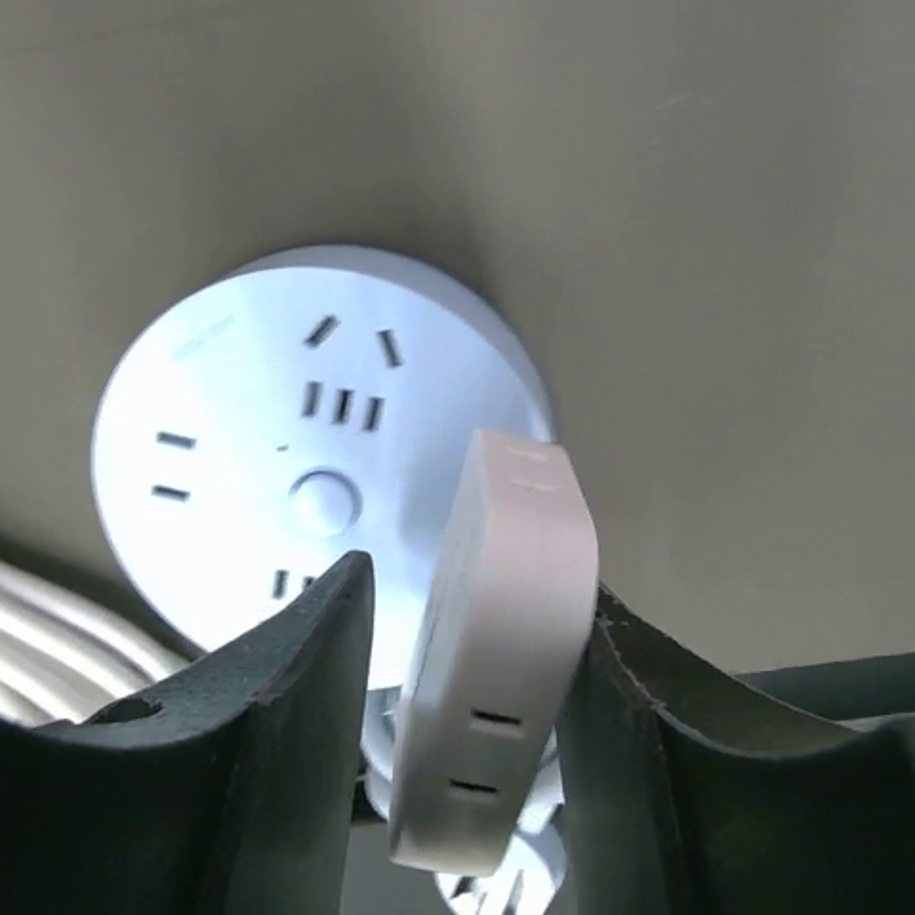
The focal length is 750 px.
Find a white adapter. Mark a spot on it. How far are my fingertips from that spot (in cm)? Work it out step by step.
Where the fingertips would meet: at (459, 565), depth ≈ 14.9 cm
White adapter: at (506, 628), depth ≈ 10.1 cm
Forward = object depth - fingertip depth = 10.1 - 14.9 = -4.8 cm
Right of the fingertips ≈ 0.7 cm
Down from the fingertips ≈ 0.2 cm
Total distance = √(forward² + right² + down²) = √((-4.8)² + 0.7² + 0.2²) = 4.9 cm
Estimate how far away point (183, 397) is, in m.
0.151
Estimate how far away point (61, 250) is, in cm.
17.1
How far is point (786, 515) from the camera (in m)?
0.192
